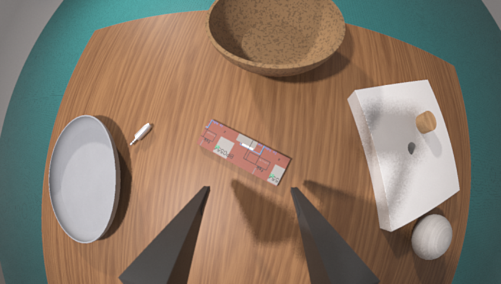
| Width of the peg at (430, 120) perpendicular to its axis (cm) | 2.5 |
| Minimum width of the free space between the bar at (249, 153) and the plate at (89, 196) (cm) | 10.9 |
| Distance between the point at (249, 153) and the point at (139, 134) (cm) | 14.3 |
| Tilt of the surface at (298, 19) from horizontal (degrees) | 48 |
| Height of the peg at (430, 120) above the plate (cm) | 1.6 |
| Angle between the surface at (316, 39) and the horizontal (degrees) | 49 |
